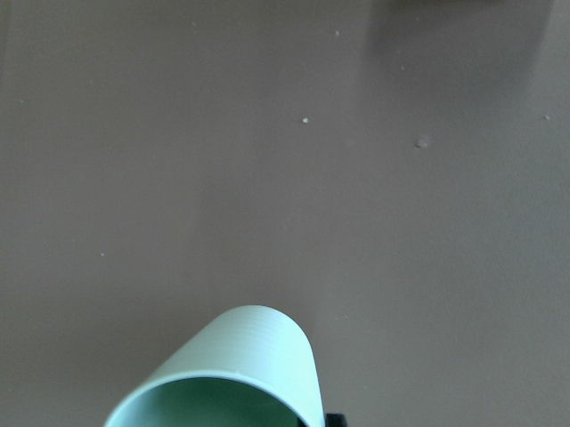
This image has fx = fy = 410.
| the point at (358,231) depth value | 21.1 cm. |
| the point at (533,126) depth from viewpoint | 19.4 cm. |
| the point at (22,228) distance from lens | 24.4 cm. |
